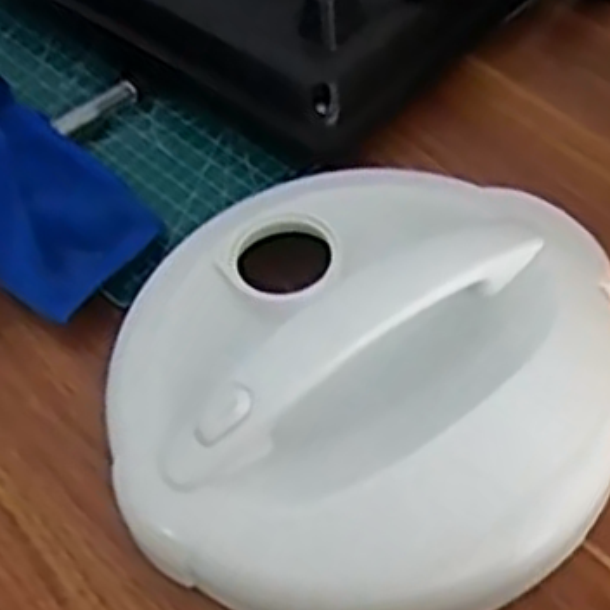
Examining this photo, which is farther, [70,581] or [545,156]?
[545,156]

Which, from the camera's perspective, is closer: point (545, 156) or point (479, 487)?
point (479, 487)

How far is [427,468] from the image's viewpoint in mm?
387

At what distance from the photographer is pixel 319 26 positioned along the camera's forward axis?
0.500 metres

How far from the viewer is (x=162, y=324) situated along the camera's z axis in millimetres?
443

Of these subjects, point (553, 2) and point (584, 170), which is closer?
point (584, 170)

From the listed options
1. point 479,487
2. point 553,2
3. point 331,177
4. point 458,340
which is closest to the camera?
point 479,487

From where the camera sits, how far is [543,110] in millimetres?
540

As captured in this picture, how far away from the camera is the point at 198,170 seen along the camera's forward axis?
534 mm

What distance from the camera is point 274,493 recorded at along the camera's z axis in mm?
392

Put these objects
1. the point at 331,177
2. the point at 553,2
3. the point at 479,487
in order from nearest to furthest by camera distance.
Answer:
the point at 479,487 → the point at 331,177 → the point at 553,2

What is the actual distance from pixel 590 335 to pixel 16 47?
1.176 ft

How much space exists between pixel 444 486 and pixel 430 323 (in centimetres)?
7.0

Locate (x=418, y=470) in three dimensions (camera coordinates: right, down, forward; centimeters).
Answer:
(4.0, 5.8, 38.7)

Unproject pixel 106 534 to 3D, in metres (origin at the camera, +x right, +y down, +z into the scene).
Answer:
(-0.073, 0.085, 0.422)

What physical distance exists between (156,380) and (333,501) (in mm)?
87

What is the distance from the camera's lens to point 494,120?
53.8 cm

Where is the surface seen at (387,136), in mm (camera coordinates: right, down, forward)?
(40, -82, 528)

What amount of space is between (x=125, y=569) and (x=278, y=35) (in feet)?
0.835

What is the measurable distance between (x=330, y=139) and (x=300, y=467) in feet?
0.582

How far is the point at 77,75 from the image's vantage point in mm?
589

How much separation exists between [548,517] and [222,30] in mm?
292

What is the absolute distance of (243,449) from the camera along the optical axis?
0.397 meters
